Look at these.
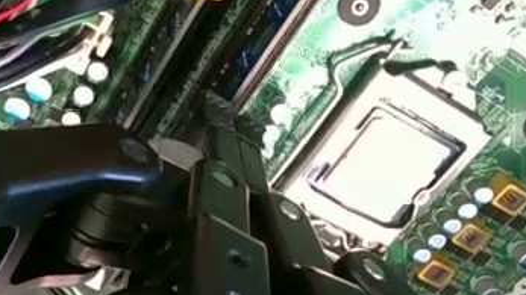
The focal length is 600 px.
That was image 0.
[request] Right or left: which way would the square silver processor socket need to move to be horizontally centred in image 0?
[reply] left
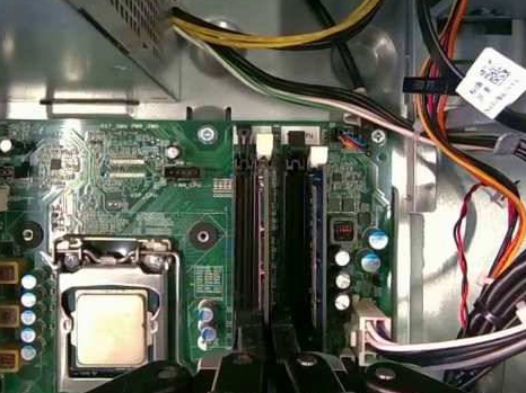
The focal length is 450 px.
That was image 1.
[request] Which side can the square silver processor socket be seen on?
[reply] left
